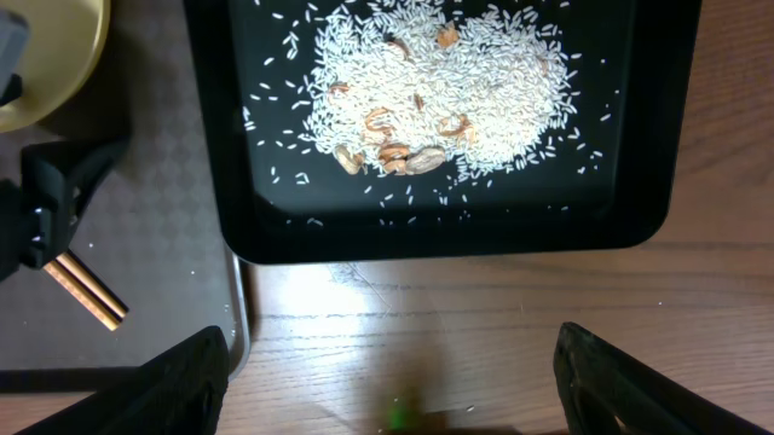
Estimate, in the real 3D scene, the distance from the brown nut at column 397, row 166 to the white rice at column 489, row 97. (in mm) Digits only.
74
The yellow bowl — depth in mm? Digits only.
240
